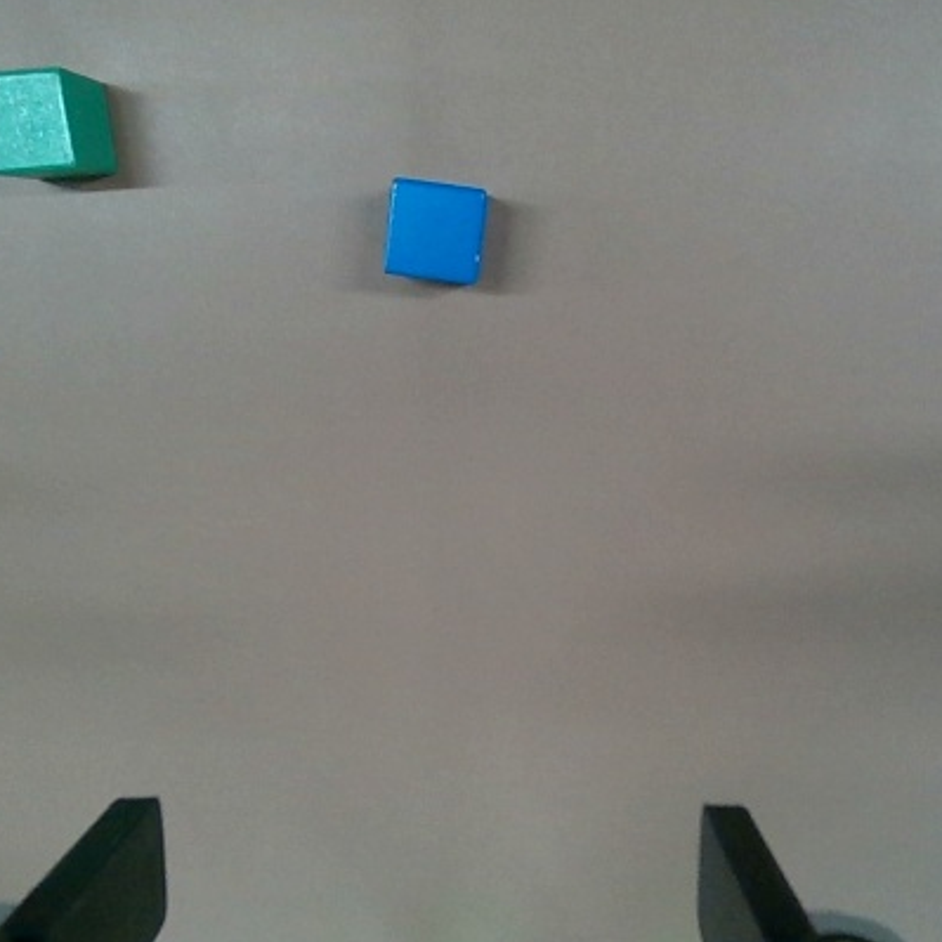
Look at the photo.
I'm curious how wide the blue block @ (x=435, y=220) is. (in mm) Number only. 50
